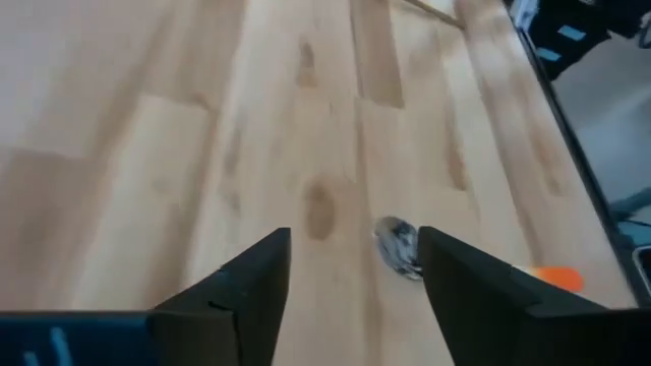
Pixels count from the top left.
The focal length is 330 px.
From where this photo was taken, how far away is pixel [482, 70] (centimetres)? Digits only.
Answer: 33.2
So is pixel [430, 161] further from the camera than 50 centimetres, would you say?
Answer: No
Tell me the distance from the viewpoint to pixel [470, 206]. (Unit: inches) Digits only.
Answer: 9.3
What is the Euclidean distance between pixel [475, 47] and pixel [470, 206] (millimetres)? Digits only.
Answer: 207
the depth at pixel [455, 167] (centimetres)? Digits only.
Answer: 24.9
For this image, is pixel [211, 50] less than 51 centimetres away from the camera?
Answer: Yes
